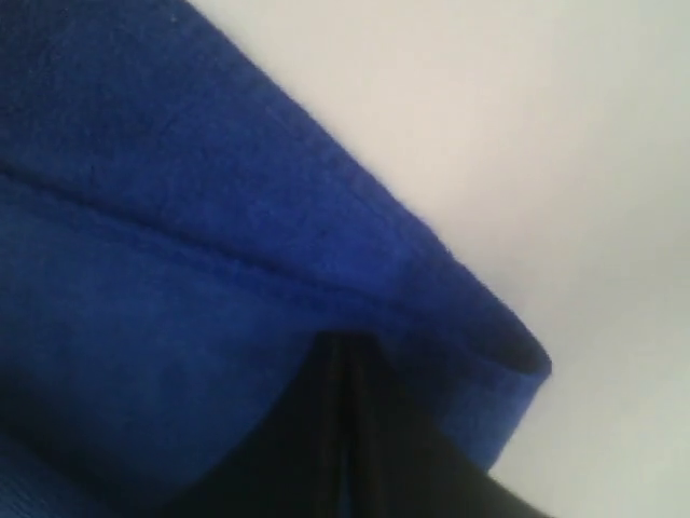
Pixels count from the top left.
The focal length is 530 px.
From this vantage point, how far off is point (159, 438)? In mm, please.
Point (159, 438) sits about 117 millimetres away.
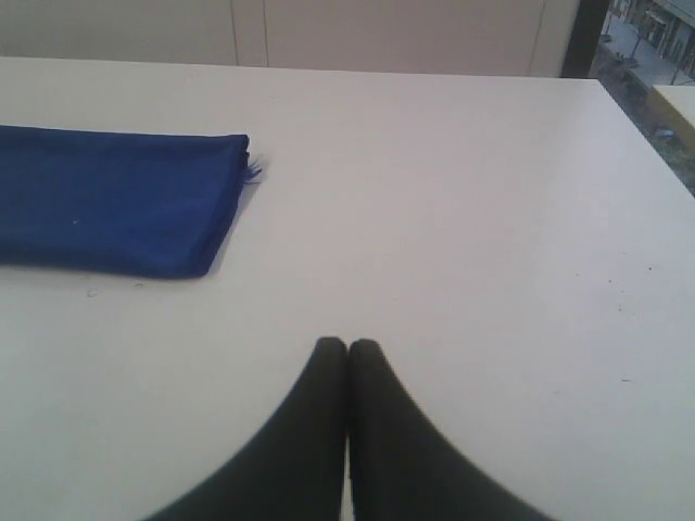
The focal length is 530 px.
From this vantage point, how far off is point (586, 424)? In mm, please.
Point (586, 424) sits about 287 millimetres away.
